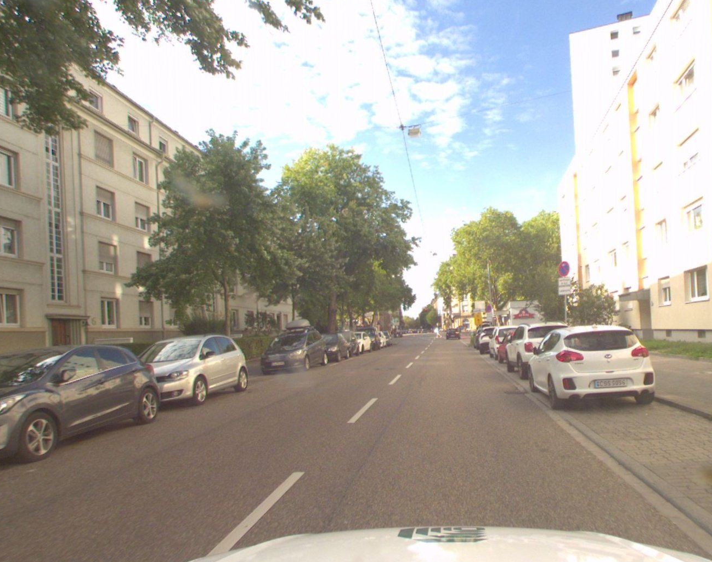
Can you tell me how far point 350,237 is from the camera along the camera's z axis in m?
45.5

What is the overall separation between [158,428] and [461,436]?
190 inches

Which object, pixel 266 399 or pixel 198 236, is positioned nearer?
pixel 266 399

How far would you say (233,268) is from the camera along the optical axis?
1111 inches

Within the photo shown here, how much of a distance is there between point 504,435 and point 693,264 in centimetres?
1840

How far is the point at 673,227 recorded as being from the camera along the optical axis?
22.6 metres

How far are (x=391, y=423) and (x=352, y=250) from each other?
4005cm

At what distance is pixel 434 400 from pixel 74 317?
23.5 metres

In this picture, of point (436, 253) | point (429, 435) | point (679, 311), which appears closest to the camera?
point (429, 435)

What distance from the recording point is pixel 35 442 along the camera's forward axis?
23.4 ft

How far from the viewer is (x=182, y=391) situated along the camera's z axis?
38.3ft

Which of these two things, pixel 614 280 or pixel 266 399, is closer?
pixel 266 399

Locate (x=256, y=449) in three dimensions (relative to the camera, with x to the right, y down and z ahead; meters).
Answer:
(-1.20, 2.10, 6.78)

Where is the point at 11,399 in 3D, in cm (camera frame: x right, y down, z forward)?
(-406, 144, 701)

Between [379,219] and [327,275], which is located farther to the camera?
[379,219]

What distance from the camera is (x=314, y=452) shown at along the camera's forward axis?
6529 mm

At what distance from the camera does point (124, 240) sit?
33.8 m

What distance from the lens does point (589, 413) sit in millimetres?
8368

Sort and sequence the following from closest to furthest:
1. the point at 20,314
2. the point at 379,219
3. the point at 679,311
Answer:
1. the point at 679,311
2. the point at 20,314
3. the point at 379,219

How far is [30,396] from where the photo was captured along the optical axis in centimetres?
716

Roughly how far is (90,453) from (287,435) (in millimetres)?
2438

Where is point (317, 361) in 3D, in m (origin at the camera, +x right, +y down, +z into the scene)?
(-1.48, 3.40, 22.71)

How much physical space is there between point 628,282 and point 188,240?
24.0 m
